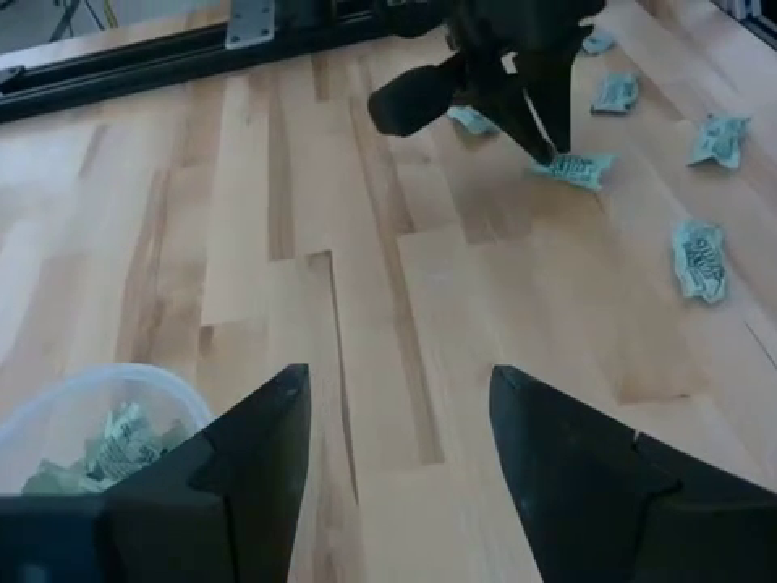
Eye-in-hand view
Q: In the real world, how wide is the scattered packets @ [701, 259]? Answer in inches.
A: 1.0 in
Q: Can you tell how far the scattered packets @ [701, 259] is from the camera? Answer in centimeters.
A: 28.7 cm
